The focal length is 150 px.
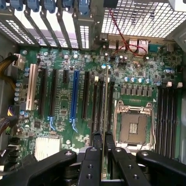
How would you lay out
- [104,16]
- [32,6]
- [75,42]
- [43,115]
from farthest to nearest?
[43,115] → [75,42] → [104,16] → [32,6]

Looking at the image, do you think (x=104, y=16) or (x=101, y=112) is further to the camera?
(x=101, y=112)

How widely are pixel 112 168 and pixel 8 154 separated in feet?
0.74

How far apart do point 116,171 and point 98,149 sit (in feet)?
0.08

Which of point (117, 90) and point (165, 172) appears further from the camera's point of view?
point (117, 90)

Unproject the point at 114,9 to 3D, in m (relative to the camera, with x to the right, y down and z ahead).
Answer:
(0.027, -0.104, 0.189)

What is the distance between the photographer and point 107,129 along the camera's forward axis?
28.8cm

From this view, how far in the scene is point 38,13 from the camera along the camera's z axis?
0.632 ft

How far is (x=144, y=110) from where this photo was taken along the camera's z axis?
291mm

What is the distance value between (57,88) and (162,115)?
0.21 metres

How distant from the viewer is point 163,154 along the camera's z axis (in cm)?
28.7

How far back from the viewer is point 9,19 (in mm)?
200

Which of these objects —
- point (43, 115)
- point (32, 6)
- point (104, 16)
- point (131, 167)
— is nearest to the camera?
point (131, 167)

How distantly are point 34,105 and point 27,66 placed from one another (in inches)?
3.06

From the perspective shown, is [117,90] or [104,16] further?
[117,90]

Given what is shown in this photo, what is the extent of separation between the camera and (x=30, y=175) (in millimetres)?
75

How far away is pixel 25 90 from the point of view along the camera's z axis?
291 millimetres

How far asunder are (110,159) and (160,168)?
3.5 centimetres

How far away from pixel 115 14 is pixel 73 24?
0.06 m

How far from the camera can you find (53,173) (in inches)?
3.46

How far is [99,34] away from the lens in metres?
0.27

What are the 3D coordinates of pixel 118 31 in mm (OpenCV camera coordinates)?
(42, -103, 256)

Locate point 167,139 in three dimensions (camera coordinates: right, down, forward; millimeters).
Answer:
(142, 88, 288)
